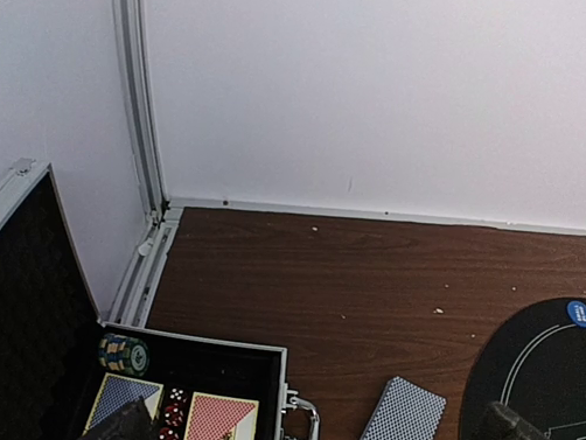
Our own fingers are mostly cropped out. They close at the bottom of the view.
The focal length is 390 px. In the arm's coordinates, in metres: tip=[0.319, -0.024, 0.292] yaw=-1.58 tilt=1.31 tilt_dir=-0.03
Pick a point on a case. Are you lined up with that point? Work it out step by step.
Case: at (15, 327)
Spot straight below the gripper: below the picture
Gap right in the picture ≈ -0.217 m
Gap up in the picture ≈ 0.093 m
Picture right, in the arm's axes = (cos(yaw), sin(yaw)) = (cos(-1.58), sin(-1.58)) = (-0.009, -1.000)
Picture up, in the arm's axes = (-sin(yaw), cos(yaw)) = (1.000, -0.009)
Move = gap right * picture right + gap up * picture up = -0.217 * (-0.009, -1.000) + 0.093 * (1.000, -0.009) = (0.095, 0.216) m
Goal = tip + move = (0.319, -0.024) + (0.095, 0.216) = (0.414, 0.192) m
Length of the move = sqrt(0.095^2 + 0.216^2) = 0.236 m
Lined up (within 0.02 m)? 0.236 >= 0.02, so no
